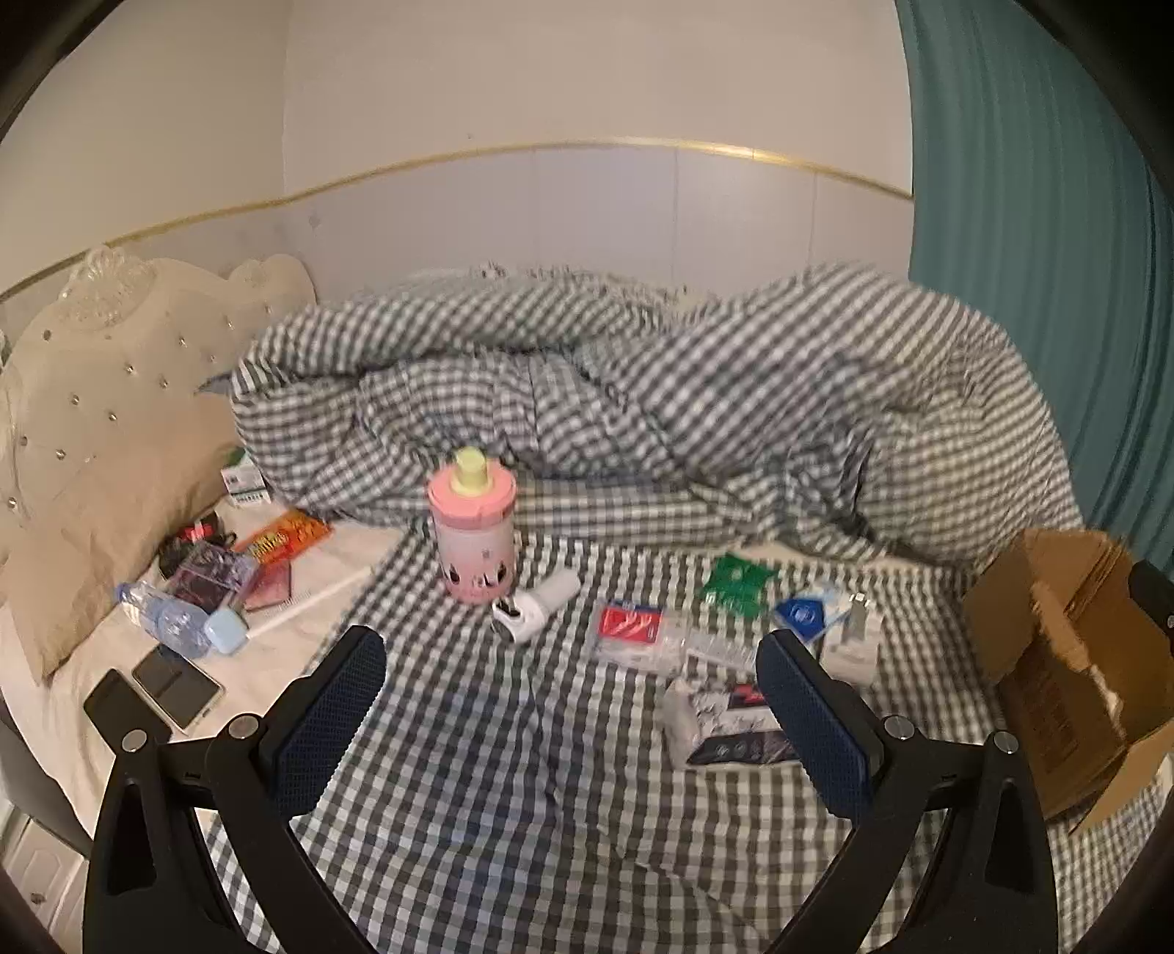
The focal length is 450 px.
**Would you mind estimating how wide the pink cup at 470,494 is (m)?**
0.074 m

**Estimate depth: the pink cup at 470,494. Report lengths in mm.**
403 mm

